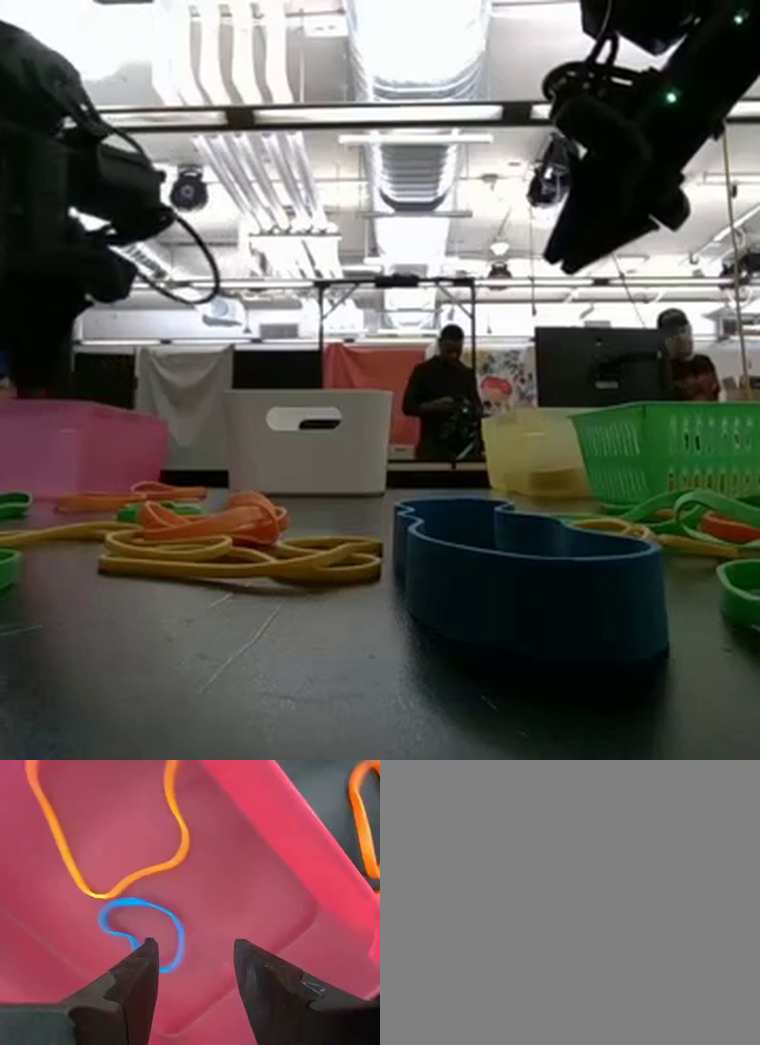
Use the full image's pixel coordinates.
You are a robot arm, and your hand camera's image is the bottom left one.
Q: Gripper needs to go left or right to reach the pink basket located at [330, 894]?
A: right
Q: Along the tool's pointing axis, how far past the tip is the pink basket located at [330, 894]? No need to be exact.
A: 0.06 m
